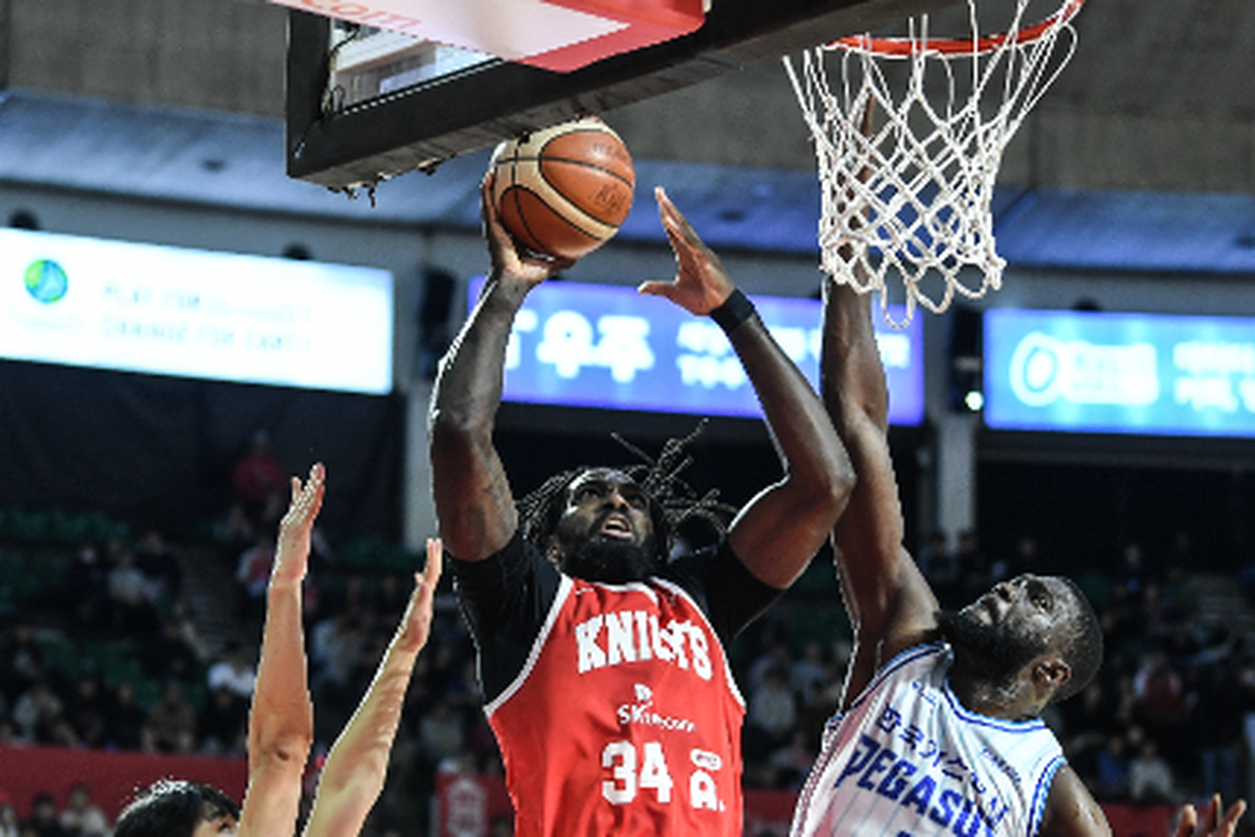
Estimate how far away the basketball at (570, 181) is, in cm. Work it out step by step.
Endpoints: (487, 186), (634, 186)
True size ≈ 29.7 cm
Size in pixels = 634 − 487 = 147 px
Focal length ≈ 2310 px
Depth = focal length × true size ÷ size in pixels = 2310 × 29.7 ÷ 147 = 466.7 cm
